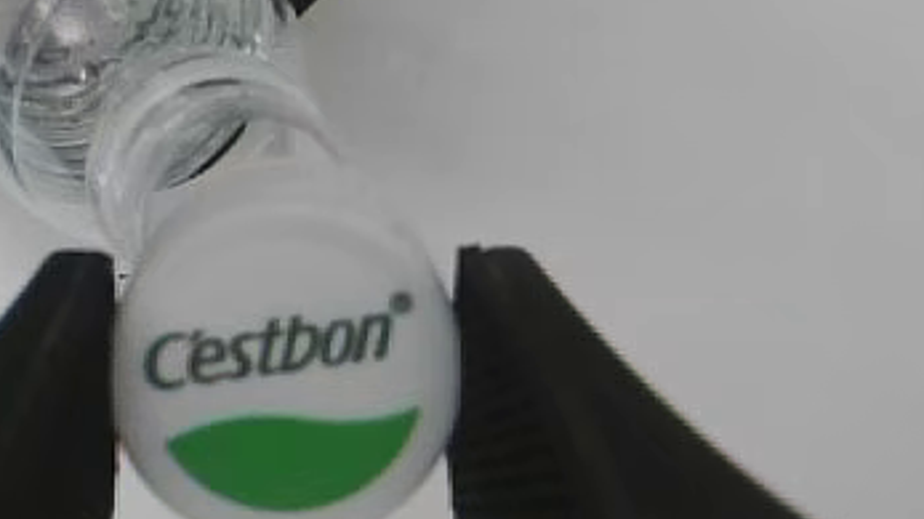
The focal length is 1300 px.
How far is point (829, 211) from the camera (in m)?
0.395
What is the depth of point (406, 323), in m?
0.108
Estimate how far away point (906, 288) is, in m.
0.408
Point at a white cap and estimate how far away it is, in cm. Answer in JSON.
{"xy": [286, 360], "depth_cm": 10.8}
